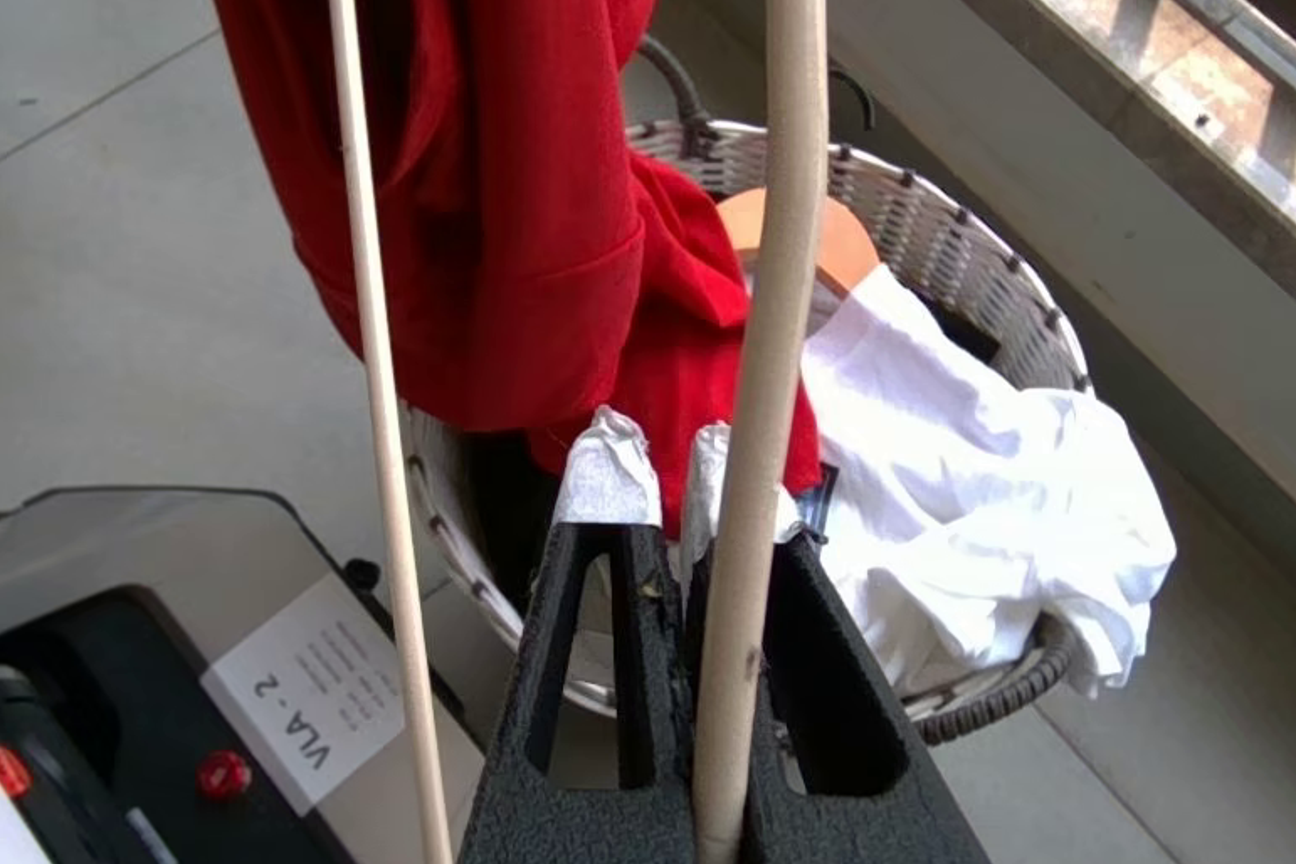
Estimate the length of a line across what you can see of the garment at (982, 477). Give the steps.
Real size ≈ 14.9 cm
Edges: (832, 493), (1140, 462)
Size in pixels = √((1140 - 832)² + (493 - 462)²) = 310 px
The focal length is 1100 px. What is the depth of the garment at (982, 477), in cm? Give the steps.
Distance from the camera = focal length × real size / size in pixels = 1100 × 14.9 / 310 = 52.9 cm
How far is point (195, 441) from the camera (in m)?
0.93
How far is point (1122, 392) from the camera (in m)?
0.92
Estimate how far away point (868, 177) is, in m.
0.62
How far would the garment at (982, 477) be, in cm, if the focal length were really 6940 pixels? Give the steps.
Distance from the camera = focal length × real size / size in pixels = 6940 × 14.9 / 310 = 333.6 cm
